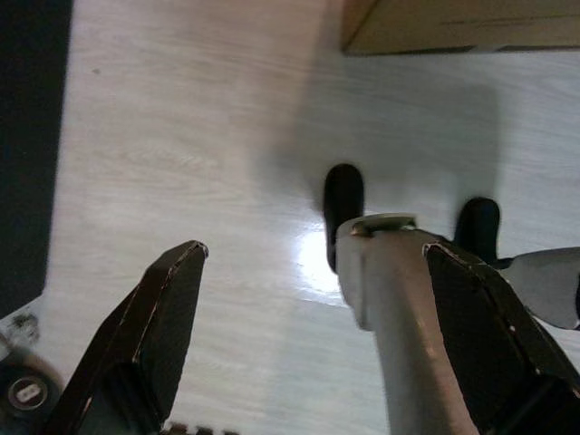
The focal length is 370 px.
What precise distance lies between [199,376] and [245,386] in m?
0.091

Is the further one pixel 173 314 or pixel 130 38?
pixel 130 38

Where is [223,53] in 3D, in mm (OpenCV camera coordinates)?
(-115, -269, 607)

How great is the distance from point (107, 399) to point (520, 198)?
727mm

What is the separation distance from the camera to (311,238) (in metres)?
0.662

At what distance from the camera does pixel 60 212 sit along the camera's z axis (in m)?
0.659

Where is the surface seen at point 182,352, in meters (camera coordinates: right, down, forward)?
(-0.028, 0.035, 0.092)

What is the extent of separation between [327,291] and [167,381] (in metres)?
0.615

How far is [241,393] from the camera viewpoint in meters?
0.723

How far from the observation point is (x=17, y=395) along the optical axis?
66.6cm

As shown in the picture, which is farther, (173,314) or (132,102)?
(132,102)

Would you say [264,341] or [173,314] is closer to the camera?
[173,314]

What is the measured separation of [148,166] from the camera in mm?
641

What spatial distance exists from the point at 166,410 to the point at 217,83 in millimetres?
604

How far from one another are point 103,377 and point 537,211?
75.0 centimetres

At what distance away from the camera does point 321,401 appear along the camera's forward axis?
728 mm

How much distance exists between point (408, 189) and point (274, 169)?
236mm

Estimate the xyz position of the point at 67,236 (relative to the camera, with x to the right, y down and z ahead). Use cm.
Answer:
(-41.2, 3.9, 66.7)

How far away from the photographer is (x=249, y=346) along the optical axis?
0.702 metres

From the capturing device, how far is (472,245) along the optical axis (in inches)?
24.13

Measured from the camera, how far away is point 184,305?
92mm
